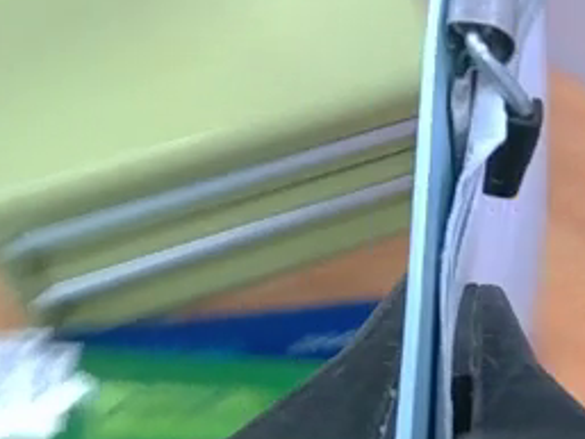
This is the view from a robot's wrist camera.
the spot at pixel x=119, y=303 distance from lens:
0.650 metres
nearer of the spot at pixel x=524, y=417 and the spot at pixel x=53, y=146:
the spot at pixel x=524, y=417
dist the spot at pixel x=121, y=78 to the spot at pixel x=53, y=146:
0.051 metres
the spot at pixel x=342, y=378 depth from viewpoint:
0.101 metres
the spot at pixel x=121, y=78 observed depth:
0.550 metres
